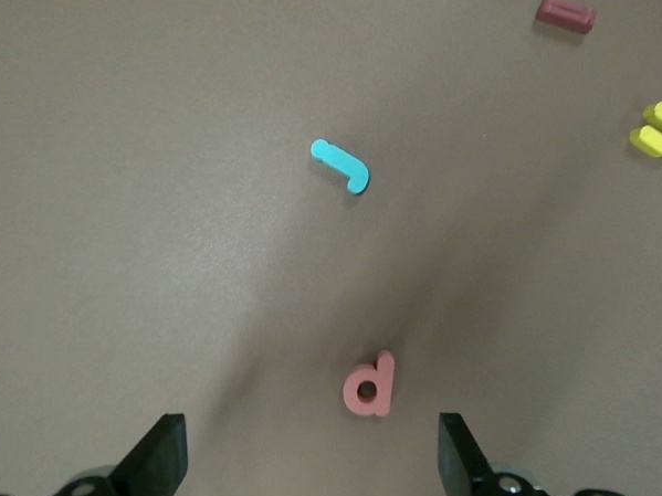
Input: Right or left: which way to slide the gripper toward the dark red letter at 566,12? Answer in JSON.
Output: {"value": "right"}
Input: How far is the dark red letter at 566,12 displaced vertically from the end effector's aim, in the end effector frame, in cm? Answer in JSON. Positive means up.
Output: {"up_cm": 18.4}
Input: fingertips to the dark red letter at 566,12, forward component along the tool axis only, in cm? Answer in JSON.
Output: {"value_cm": 7.0}
